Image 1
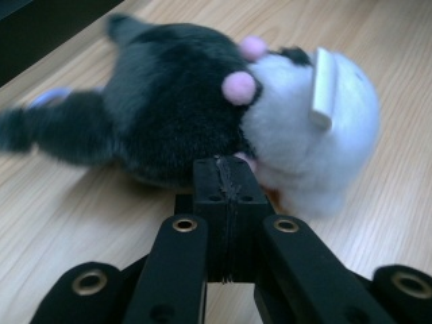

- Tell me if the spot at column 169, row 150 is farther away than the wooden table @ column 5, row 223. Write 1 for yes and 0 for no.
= 0
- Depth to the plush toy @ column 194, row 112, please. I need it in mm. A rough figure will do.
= 101
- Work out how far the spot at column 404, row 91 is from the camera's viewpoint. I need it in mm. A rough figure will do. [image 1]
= 170
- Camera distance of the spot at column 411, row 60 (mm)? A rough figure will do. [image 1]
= 183
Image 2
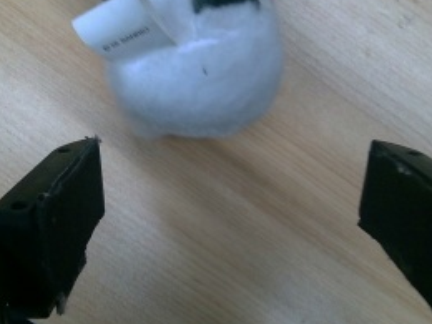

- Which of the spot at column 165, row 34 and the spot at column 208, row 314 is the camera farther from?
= spot at column 208, row 314
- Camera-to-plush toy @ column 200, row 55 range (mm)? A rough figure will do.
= 86
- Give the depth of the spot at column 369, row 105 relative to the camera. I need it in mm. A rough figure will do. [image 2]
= 137
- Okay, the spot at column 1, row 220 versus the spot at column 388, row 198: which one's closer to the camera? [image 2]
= spot at column 1, row 220
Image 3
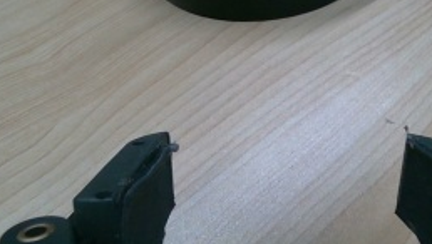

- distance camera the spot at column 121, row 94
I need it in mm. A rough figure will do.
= 184
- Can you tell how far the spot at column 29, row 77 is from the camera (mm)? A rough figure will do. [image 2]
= 137
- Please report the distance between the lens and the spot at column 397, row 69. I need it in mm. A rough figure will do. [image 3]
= 164
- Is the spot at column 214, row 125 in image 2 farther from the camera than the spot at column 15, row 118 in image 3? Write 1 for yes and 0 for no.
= 0
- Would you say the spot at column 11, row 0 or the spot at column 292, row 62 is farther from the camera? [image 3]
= spot at column 11, row 0
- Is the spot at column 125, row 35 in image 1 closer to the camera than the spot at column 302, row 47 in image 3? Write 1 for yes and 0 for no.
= 1
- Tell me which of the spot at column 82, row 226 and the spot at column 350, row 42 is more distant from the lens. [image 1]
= spot at column 350, row 42
